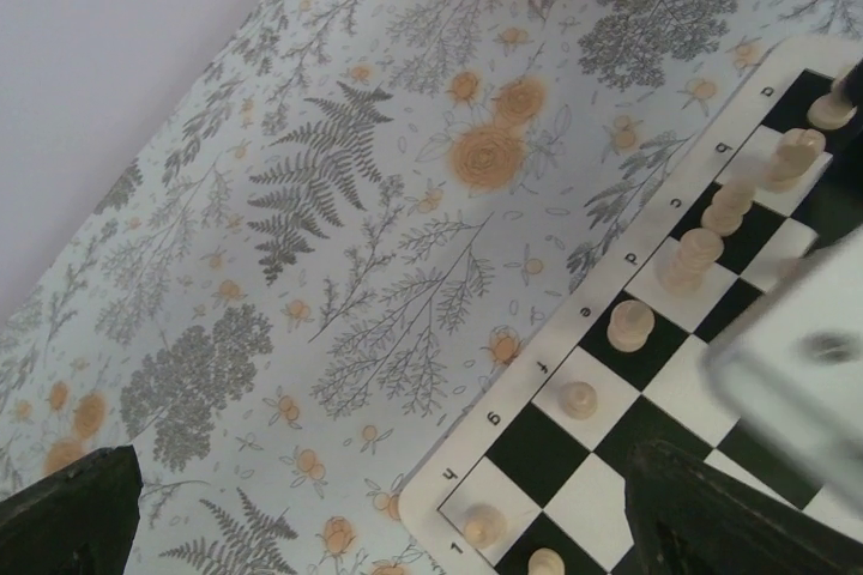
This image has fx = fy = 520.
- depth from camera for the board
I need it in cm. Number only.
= 26.1
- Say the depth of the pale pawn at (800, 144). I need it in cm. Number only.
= 22.3
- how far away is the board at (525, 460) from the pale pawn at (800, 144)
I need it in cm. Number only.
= 18.8
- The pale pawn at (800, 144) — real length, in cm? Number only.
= 3.6
